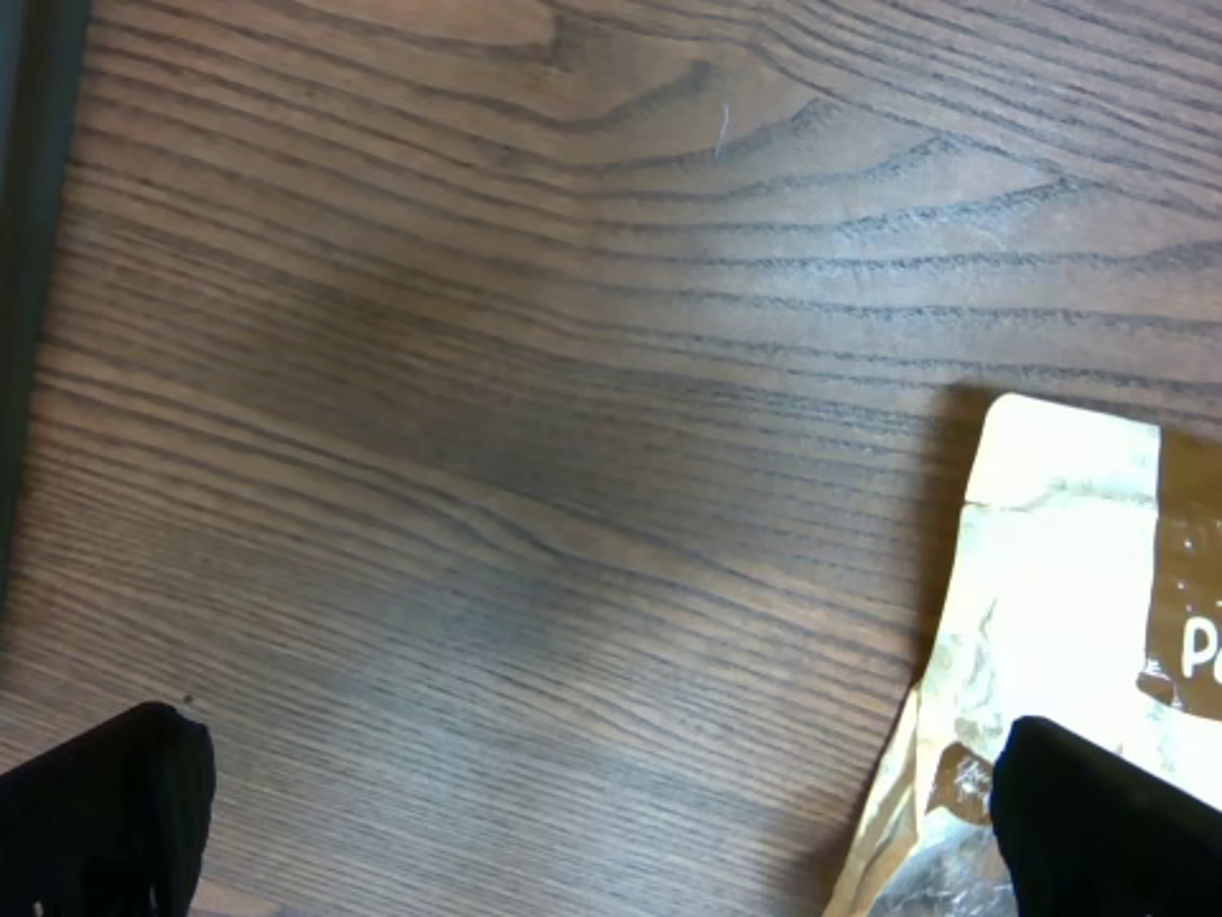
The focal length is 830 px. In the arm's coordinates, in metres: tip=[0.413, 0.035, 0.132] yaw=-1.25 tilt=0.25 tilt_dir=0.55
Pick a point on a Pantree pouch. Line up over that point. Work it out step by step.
Pantree pouch: pixel (1177, 584)
Going straight down, the gripper lands at: (621, 475)
Offset right in the image ~ 0.134 m
Offset up in the image ~ -0.016 m
Image right, in the arm's axes = (cos(yaw), sin(yaw)) = (cos(-1.25), sin(-1.25)) = (0.315, -0.949)
Image up, in the arm's axes = (-sin(yaw), cos(yaw)) = (0.949, 0.315)
Move = offset right * image right + offset up * image up = 0.134 * (0.315, -0.949) + (-0.016) * (0.949, 0.315) = (0.027, -0.132) m
New position = tip + move = (0.413, 0.035) + (0.027, -0.132) = (0.440, -0.097) m
Length of the move = sqrt(0.027**2 + (-0.132)**2) = 0.135 m
Lined up already (within 0.02 m)? 0.135 >= 0.02, so no
